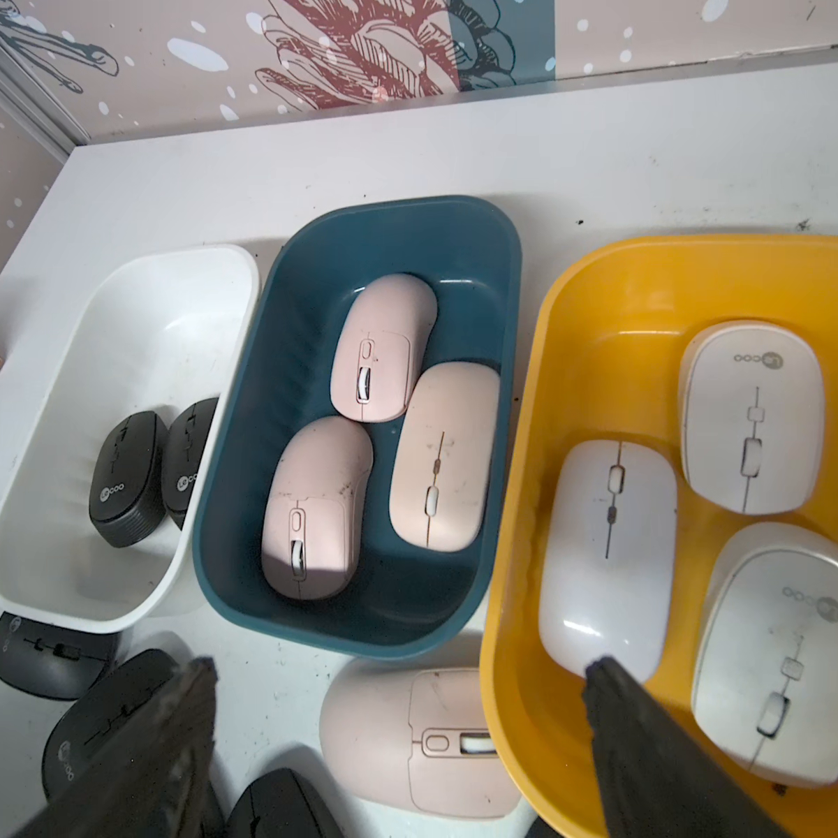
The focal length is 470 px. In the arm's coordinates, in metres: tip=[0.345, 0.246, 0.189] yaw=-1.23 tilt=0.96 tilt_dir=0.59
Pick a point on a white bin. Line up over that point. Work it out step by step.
White bin: pixel (162, 260)
Going straight down, the gripper lands at: (492, 671)
Error right in the picture ≈ -0.244 m
Error up in the picture ≈ 0.269 m
Picture right, in the arm's axes = (cos(yaw), sin(yaw)) = (cos(-1.23), sin(-1.23)) = (0.334, -0.942)
Picture up, in the arm's axes = (-sin(yaw), cos(yaw)) = (0.942, 0.334)
Move = error right × picture right + error up × picture up = -0.244 × (0.334, -0.942) + 0.269 × (0.942, 0.334) = (0.172, 0.320) m
New position = tip + move = (0.345, 0.246) + (0.172, 0.320) = (0.517, 0.566) m
Distance to move = √(0.172² + 0.320²) = 0.363 m
Lined up already (within 0.02 m)? 0.363 ≥ 0.02, so no
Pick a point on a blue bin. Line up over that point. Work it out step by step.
Blue bin: pixel (459, 207)
Going straight down, the gripper lands at: (492, 671)
Error right in the picture ≈ -0.002 m
Error up in the picture ≈ 0.234 m
Picture right, in the arm's axes = (cos(yaw), sin(yaw)) = (cos(-1.23), sin(-1.23)) = (0.334, -0.942)
Picture up, in the arm's axes = (-sin(yaw), cos(yaw)) = (0.942, 0.334)
Move = error right × picture right + error up × picture up = -0.002 × (0.334, -0.942) + 0.234 × (0.942, 0.334) = (0.220, 0.080) m
New position = tip + move = (0.345, 0.246) + (0.220, 0.080) = (0.565, 0.326) m
Distance to move = √(0.220² + 0.080²) = 0.234 m
Lined up already (within 0.02 m)? 0.234 ≥ 0.02, so no
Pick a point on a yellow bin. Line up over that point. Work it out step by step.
Yellow bin: pixel (822, 246)
Going straight down, the gripper lands at: (492, 671)
Error right in the picture ≈ 0.159 m
Error up in the picture ≈ 0.161 m
Picture right, in the arm's axes = (cos(yaw), sin(yaw)) = (cos(-1.23), sin(-1.23)) = (0.334, -0.942)
Picture up, in the arm's axes = (-sin(yaw), cos(yaw)) = (0.942, 0.334)
Move = error right × picture right + error up × picture up = 0.159 × (0.334, -0.942) + 0.161 × (0.942, 0.334) = (0.205, -0.096) m
New position = tip + move = (0.345, 0.246) + (0.205, -0.096) = (0.550, 0.150) m
Distance to move = √(0.205² + (-0.096)²) = 0.226 m
Lined up already (within 0.02 m)? 0.226 ≥ 0.02, so no
